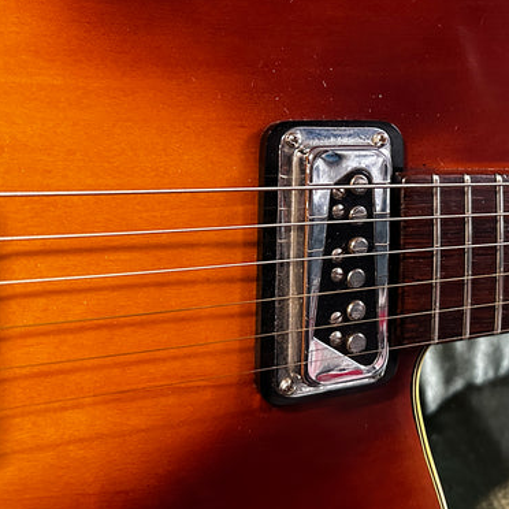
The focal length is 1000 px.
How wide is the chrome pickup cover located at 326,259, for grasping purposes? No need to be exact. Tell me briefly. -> The chrome pickup cover located at 326,259 has a width of 0.04m.
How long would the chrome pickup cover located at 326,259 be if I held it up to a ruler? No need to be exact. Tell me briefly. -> Measured along its longest side, the chrome pickup cover located at 326,259 is about 0.08m.
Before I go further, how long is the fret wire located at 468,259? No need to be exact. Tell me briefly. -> The estimate for the length of the fret wire located at 468,259 is 0.05m.
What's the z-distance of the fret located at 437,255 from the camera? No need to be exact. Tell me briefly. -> Along the camera's viewing axis, the fret located at 437,255 is 0.33m out.
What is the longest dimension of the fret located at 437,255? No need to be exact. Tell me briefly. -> Taking its longest dimension, the fret located at 437,255 measures about 0.06m.
